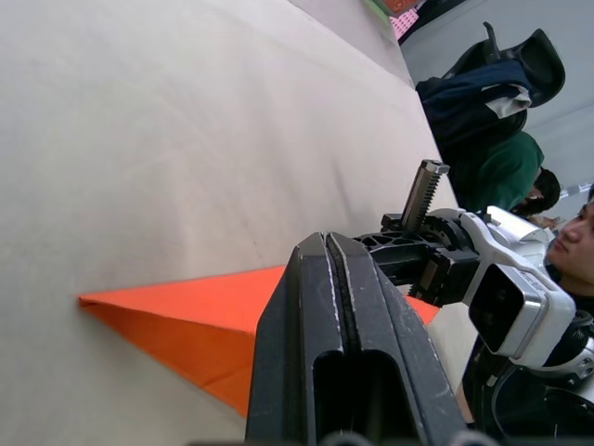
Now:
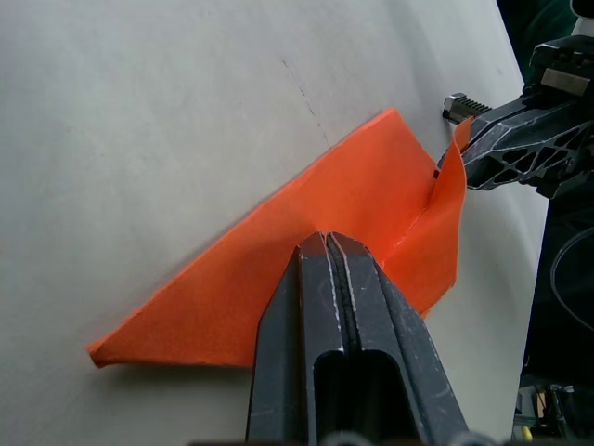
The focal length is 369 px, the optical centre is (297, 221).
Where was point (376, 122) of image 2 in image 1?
hidden
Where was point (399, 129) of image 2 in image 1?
hidden
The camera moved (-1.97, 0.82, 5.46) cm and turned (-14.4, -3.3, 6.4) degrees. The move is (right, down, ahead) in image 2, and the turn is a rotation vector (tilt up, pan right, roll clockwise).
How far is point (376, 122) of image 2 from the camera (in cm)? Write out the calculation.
Match in image 1: hidden, so can't triangulate
Estimated depth ≈ 13.4 cm
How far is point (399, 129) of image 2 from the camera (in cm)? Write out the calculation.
Match in image 1: hidden, so can't triangulate
Estimated depth ≈ 13.9 cm
